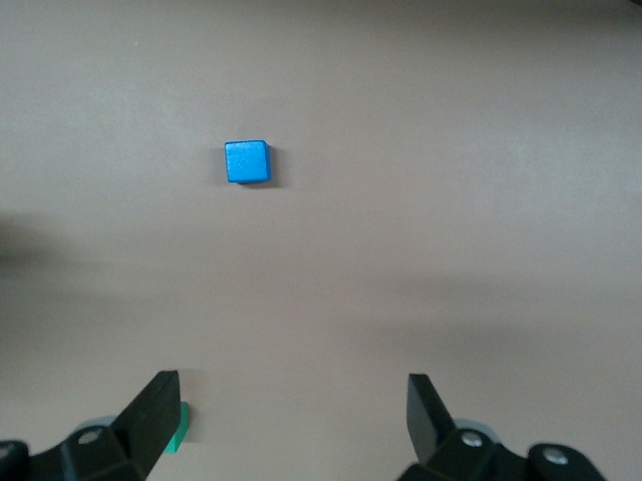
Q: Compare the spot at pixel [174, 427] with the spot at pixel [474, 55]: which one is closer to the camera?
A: the spot at pixel [174, 427]
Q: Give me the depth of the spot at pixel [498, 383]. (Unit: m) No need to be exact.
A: 0.59 m
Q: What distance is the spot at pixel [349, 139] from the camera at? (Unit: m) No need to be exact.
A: 0.53 m
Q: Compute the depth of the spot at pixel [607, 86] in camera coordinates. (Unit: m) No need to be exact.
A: 0.53 m
